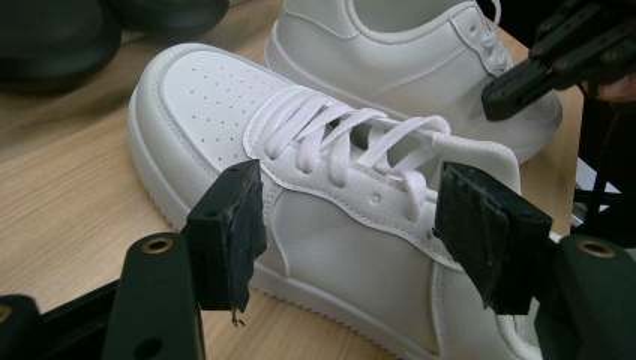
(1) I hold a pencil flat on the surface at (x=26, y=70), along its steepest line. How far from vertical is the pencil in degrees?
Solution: Around 36 degrees.
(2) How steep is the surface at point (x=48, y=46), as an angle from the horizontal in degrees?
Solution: Around 12 degrees.
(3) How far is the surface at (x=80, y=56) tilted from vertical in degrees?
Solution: Around 56 degrees.
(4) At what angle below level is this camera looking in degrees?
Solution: Around 54 degrees.
